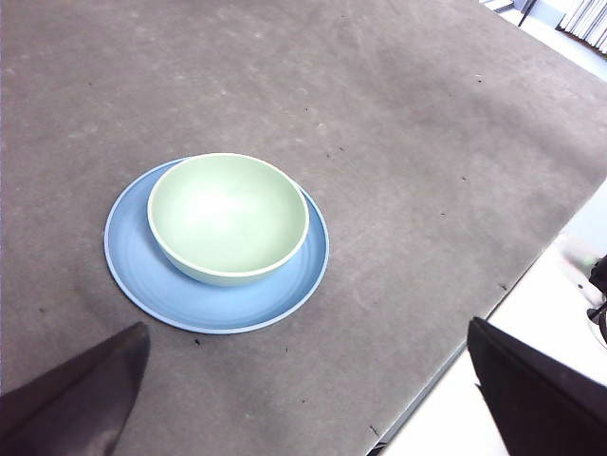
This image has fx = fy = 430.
The left/right gap between the gripper fingers and the plate seen at (200, 298) measures 3.8 inches left.
The gap between the jaw tips and the bowl seen at (228, 218) is about 12.7 inches.
